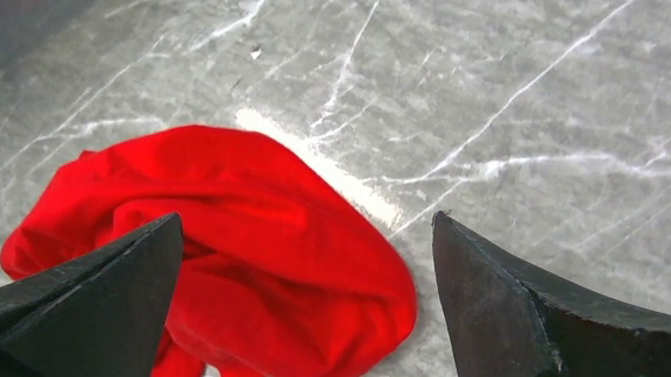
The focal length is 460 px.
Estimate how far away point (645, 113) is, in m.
0.32
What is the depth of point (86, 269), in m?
0.10
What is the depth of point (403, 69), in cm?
38.2
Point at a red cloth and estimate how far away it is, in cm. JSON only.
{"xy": [295, 294], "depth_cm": 30.8}
